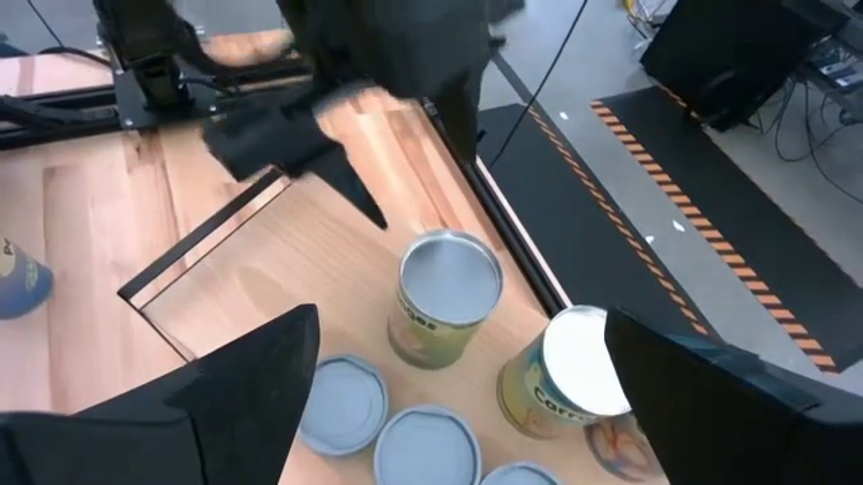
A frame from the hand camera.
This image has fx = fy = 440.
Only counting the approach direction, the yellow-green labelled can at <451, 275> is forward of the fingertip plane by 162 mm.
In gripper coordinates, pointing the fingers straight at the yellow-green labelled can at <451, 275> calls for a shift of 4 mm to the right and 62 mm down.
